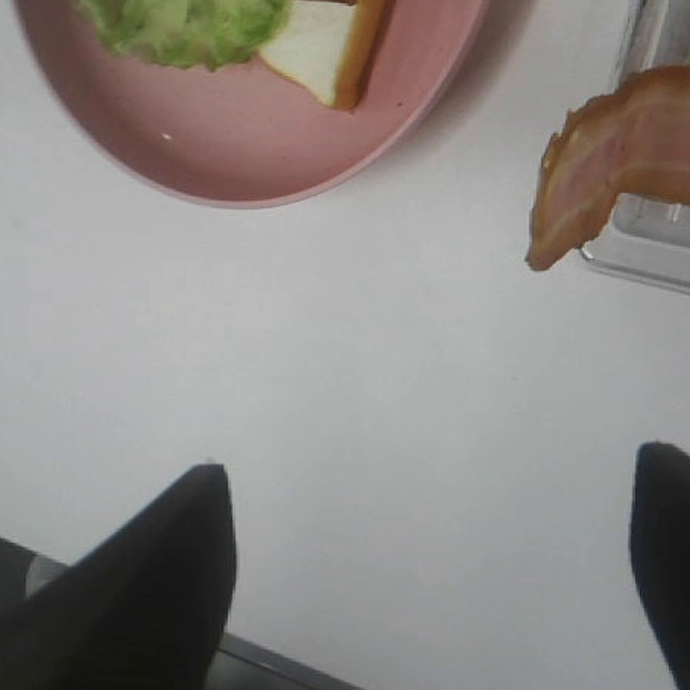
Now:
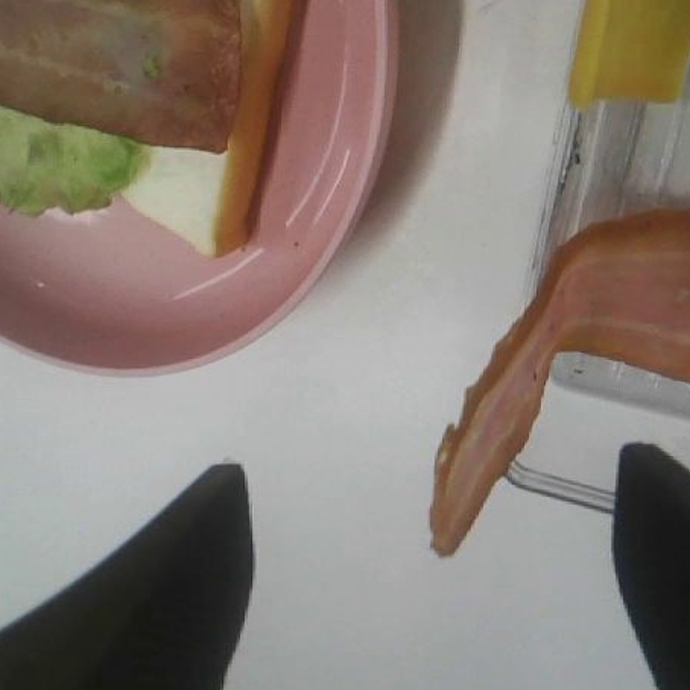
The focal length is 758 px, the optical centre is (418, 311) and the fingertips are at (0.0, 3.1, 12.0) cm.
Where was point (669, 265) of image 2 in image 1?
out of view
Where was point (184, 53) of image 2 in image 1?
out of view
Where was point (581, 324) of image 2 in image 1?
[645, 167]
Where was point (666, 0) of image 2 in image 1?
out of view
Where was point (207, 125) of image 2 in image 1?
out of view
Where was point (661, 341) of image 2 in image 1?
out of view
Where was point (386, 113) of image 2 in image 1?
out of view
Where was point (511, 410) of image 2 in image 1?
[590, 187]
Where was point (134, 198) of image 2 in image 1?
[270, 53]
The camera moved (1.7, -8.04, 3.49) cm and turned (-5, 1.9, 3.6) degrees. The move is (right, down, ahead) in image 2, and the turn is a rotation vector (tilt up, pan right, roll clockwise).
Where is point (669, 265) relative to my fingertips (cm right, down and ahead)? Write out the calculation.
Match in image 1: out of view, so can't triangulate
Depth by eye ≈ 21.0 cm
Right of the camera = (x - centre x) × depth / focal length = (669 - 418) × 21.0 / 758 = 7.0 cm
Down from the camera = (y - centre y) × depth / focal length = (265 - 311) × 21.0 / 758 = -1.3 cm
Offset = (right, down, depth) - fingertips = (7.0, -1.3, 21.0) - (0.0, 3.1, 12.0) = (7.0, -4.4, 9.0) cm
Would closing now pinch that exact spot? no
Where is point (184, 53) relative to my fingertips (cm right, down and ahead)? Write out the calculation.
Match in image 1: out of view, so can't triangulate
Depth by eye ≈ 21.0 cm
Right of the camera = (x - centre x) × depth / focal length = (184 - 418) × 21.0 / 758 = -6.5 cm
Down from the camera = (y - centre y) × depth / focal length = (53 - 311) × 21.0 / 758 = -7.1 cm
Offset = (right, down, depth) - fingertips = (-6.5, -7.1, 21.0) - (0.0, 3.1, 12.0) = (-6.5, -10.2, 9.0) cm
Would closing now pinch that exact spot? no
